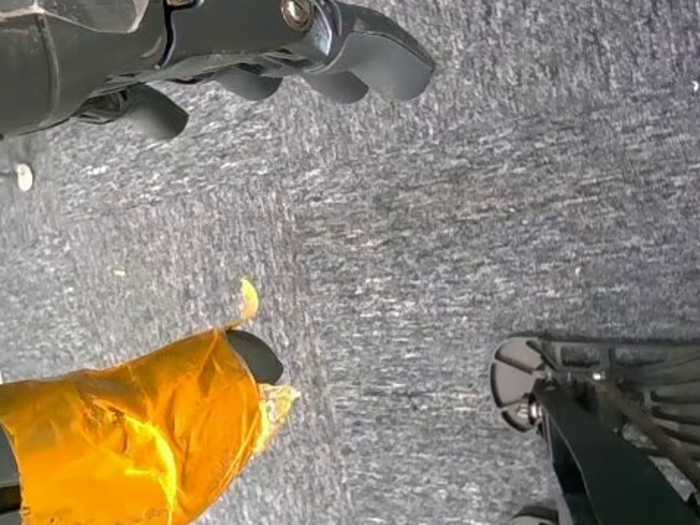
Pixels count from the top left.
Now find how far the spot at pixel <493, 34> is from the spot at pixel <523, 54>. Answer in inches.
around 1.0 inches
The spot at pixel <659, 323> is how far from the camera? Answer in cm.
around 42.1 centimeters
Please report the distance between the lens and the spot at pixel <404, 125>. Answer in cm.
around 48.6 centimeters
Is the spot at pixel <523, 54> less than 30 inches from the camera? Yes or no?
yes
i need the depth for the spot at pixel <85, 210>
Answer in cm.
around 70.8 centimeters
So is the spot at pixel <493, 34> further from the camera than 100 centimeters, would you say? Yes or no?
no
